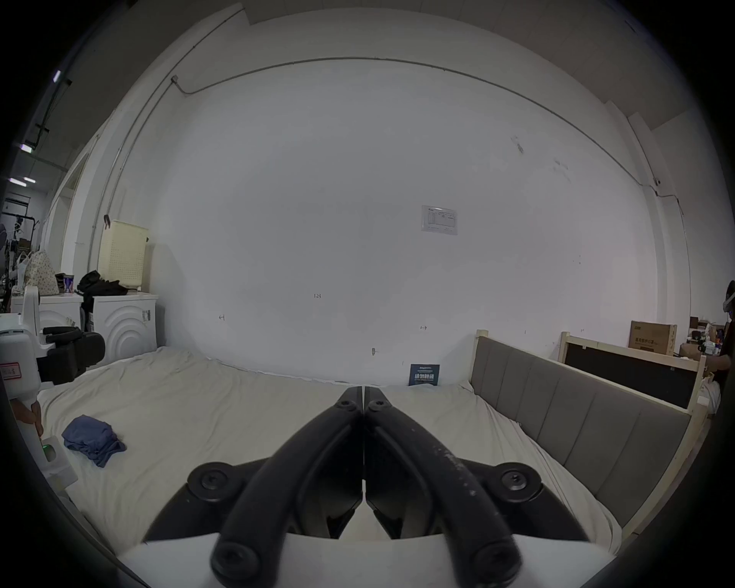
> From this vantage point, how far off is pixel 372,275? Roughly is fine.
47 in.
> Can you tell how far pixel 384,195 is from the camera? Roughly is fine.
47 in.
> How far back from the lens is pixel 425,229? Roughly is fine.
47 in.
> how far pixel 372,275 from pixel 277,223
Roughly is fine.
26 in.
